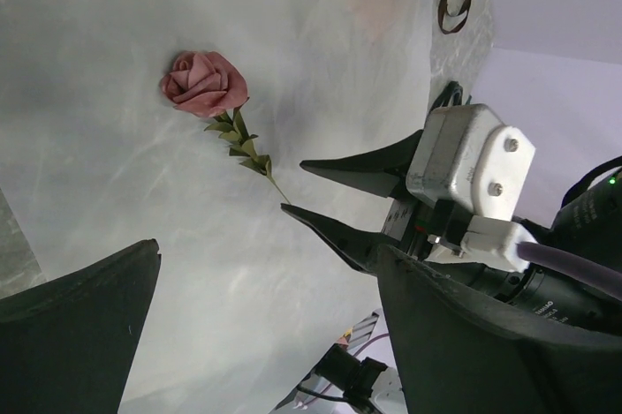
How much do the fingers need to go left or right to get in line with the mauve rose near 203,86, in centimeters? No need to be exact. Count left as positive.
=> +4
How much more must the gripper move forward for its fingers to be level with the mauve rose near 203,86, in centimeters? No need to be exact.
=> 12
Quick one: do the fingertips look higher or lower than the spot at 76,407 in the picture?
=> higher
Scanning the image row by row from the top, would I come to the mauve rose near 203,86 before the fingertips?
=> yes
